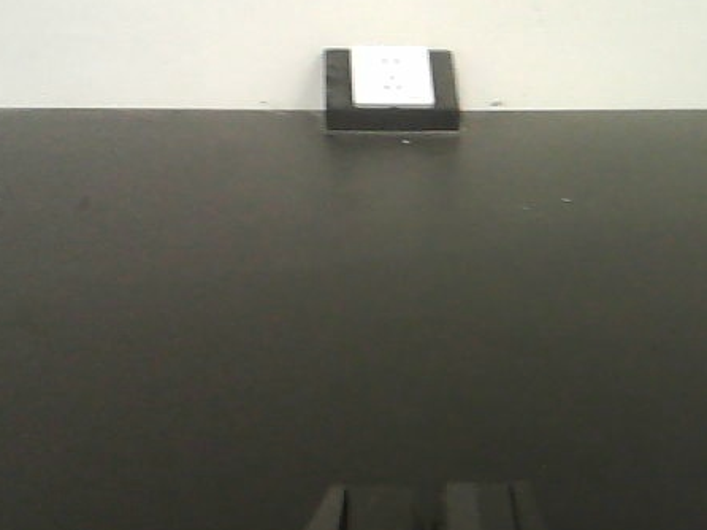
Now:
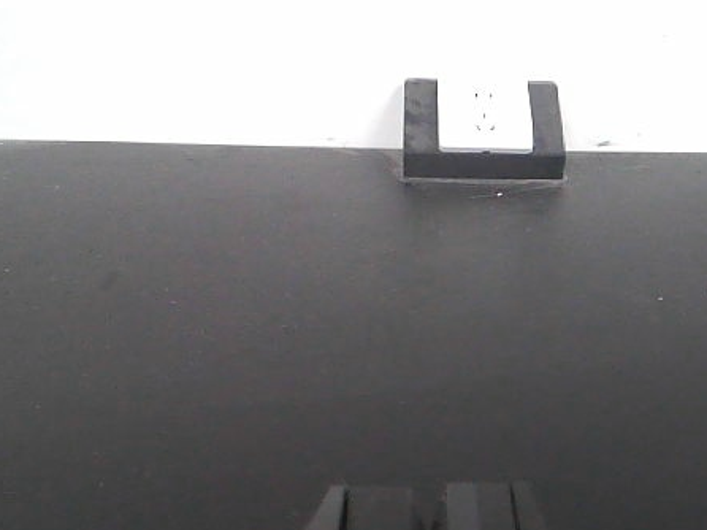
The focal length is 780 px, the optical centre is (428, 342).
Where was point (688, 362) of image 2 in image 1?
[539, 245]
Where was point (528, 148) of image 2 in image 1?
[430, 103]
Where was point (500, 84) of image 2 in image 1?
[404, 52]
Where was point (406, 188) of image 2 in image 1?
[329, 138]
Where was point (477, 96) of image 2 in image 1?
[385, 61]
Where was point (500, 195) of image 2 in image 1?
[408, 144]
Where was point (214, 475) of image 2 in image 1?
[182, 316]
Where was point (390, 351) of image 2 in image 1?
[313, 244]
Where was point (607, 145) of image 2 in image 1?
[499, 105]
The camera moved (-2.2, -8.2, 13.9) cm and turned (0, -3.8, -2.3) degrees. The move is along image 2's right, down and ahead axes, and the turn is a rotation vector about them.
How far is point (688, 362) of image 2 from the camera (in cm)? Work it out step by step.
Match in image 1: (539, 245)
Lens distortion: small
Without the rotation = (539, 245) rotated by (0, 3.8, 2.3) degrees = (596, 249)
Shift in y = 249 − 362 = -113 px
Pixels from centre = 249 − 342 = -93 px
Depth = (focal length × move down − pixels from centre × move ahead) ÷ shift = (780 × (-8.2) − (-93) × 13.9) ÷ (-113) = (-6396 − (-1292.7)) ÷ (-113) = -5103.3 ÷ (-113) = 45.2 cm
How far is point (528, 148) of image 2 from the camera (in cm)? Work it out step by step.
Match in image 1: (430, 103)
Lens distortion: small
Without the rotation = (430, 103) rotated by (0, 3.8, 2.3) degrees = (491, 104)
Shift in y = 104 − 148 = -44 px
Pixels from centre = 104 − 342 = -238 px
Depth = (focal length × move down − pixels from centre × move ahead) ÷ shift = (780 × (-8.2) − (-238) × 13.9) ÷ (-44) = (-6396 − (-3308.2)) ÷ (-44) = -3087.8 ÷ (-44) = 70.2 cm
